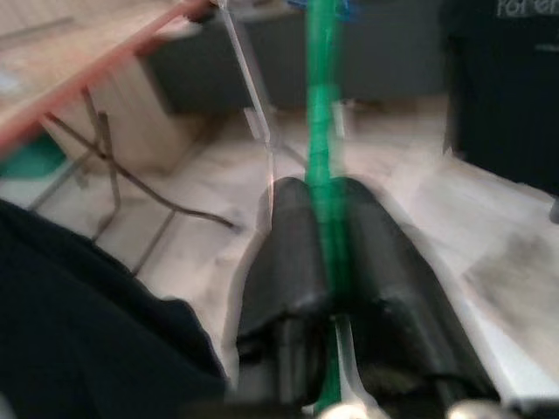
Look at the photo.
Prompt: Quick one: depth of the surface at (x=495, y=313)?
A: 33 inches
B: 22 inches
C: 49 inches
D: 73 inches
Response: A

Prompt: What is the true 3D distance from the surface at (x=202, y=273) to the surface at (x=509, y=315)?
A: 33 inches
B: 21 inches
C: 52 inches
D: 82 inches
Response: A

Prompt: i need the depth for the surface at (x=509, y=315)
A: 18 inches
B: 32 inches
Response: B

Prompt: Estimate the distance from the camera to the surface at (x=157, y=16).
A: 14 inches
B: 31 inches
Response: B

